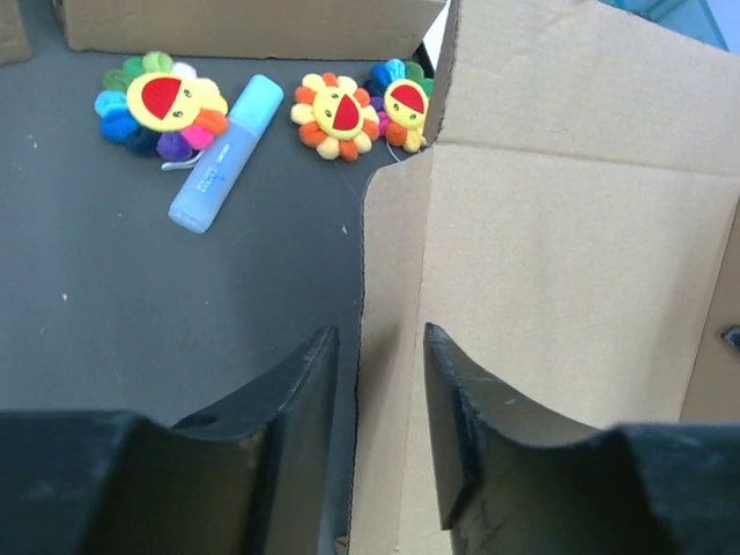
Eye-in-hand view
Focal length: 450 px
Versus the box at (327, 29), is the blue marker at (197, 205) further right or further left in the image?
Left.
From the viewpoint of the camera, is the rainbow flower toy at (155, 106) to the right or left of the box at (327, 29)?
Left.
Does the blue marker at (197, 205) measure narrower than 0.4 inches?
No.
